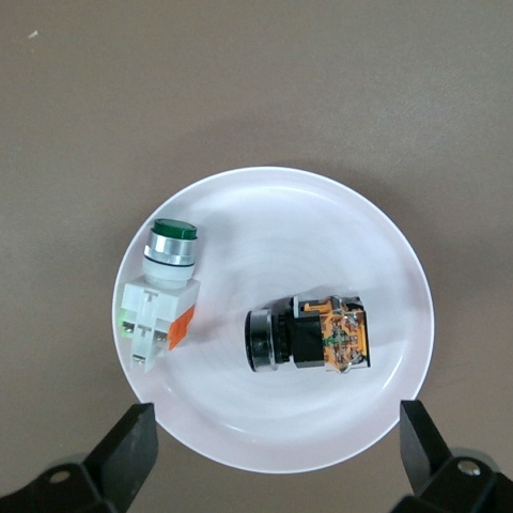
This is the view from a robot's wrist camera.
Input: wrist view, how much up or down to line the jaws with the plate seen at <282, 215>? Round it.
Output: Up 8 cm.
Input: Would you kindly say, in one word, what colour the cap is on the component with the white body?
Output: Green
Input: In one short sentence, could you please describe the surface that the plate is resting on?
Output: The plate is on a plain, smooth, brownish-grey surface.
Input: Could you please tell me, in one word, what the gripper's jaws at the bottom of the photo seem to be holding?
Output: Nothing
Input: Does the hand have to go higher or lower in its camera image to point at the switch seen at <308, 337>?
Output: Up.
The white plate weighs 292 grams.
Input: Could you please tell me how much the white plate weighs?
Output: 292 grams
